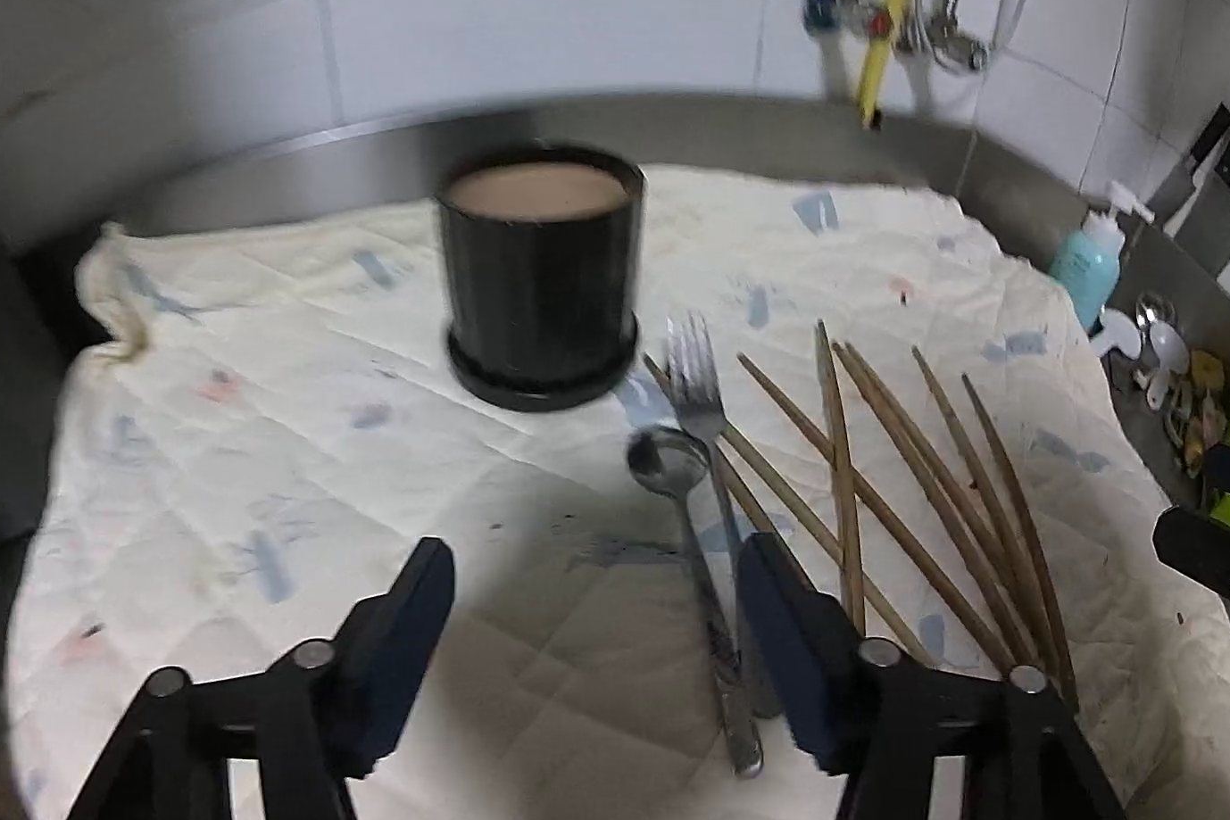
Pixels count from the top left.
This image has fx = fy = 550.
From the camera's view, does the quilted cloth located at (273, 429) sit to the right or to the left of the black cylindrical holder located at (541, 293)?
[A] right
[B] left
[B] left
Quick one: the black cylindrical holder located at (541, 293) wider than 20 cm?
[A] Yes
[B] No
[B] No
In this photo, which way must the quilted cloth located at (273, 429) travel vertically to reach the black cylindrical holder located at (541, 293): up or down?
[A] down
[B] up
[B] up
What is the camera-frame offset (left/right, up/down, forward/back) of the quilted cloth located at (273, 429) relative to the spoon located at (665, 458)?
[A] right by 21.8 cm, up by 1.2 cm, forward by 0.2 cm
[B] left by 21.8 cm, up by 1.2 cm, forward by 0.2 cm
[B] left by 21.8 cm, up by 1.2 cm, forward by 0.2 cm
